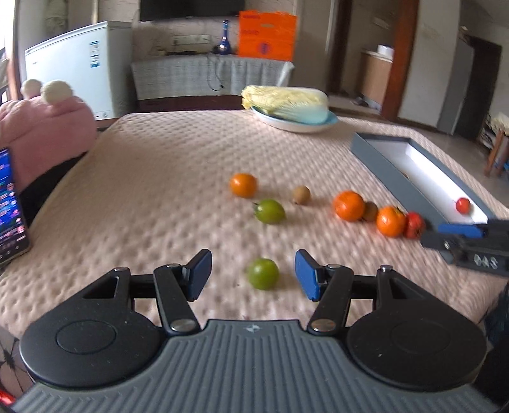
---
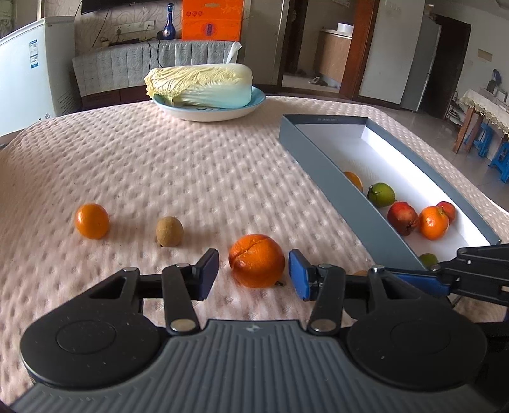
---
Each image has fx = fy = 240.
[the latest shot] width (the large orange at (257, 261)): 3.6 centimeters.
